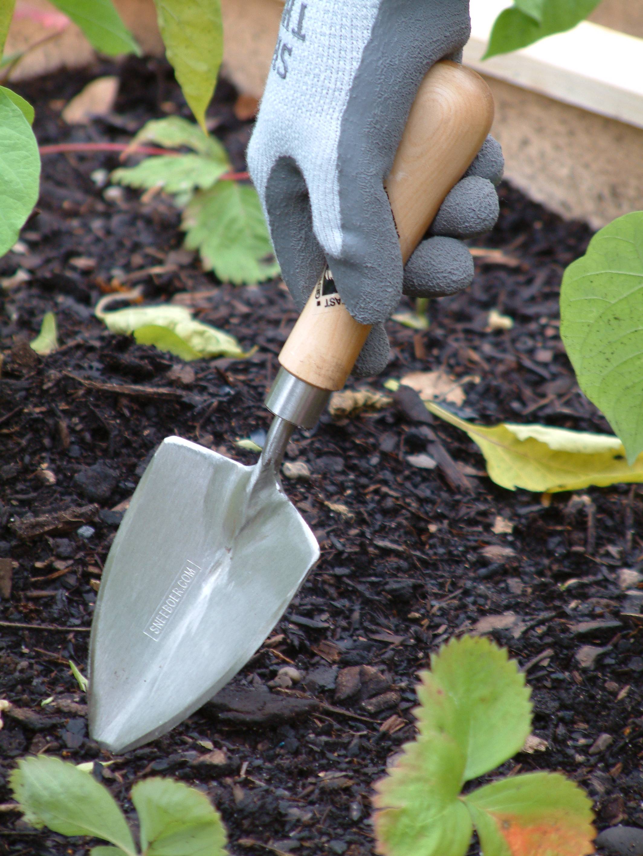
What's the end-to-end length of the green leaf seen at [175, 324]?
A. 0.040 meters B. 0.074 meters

B. 0.074 meters

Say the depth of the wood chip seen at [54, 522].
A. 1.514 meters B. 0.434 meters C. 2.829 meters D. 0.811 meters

B. 0.434 meters

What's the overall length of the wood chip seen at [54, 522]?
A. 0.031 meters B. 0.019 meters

A. 0.031 meters

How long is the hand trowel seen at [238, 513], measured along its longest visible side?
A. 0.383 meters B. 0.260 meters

B. 0.260 meters

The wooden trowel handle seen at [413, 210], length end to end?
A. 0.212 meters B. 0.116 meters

B. 0.116 meters

